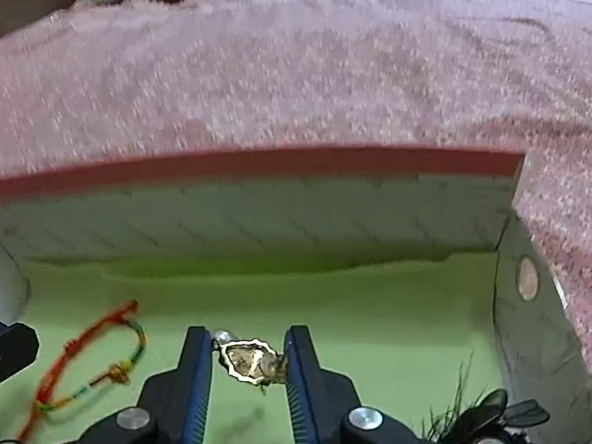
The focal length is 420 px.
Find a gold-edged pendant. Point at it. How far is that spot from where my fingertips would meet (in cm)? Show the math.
Where the fingertips would meet: pixel (248, 349), depth: about 12.9 cm
Gold-edged pendant: pixel (252, 361), depth: about 11.5 cm
Ahead = object depth - fingertip depth = 11.5 - 12.9 = -1.4 cm
Right of the fingertips: about 0.1 cm
Down from the fingertips: about -0.1 cm
Straight-line distance = sqrt(ahead^2 + right^2 + down^2) = sqrt((-1.4)^2 + 0.1^2 + (-0.1)^2) = 1.4 cm
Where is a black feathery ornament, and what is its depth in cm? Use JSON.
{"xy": [499, 415], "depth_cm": 8.3}
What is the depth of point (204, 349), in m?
0.107
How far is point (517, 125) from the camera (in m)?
0.250
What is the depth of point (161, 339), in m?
0.205
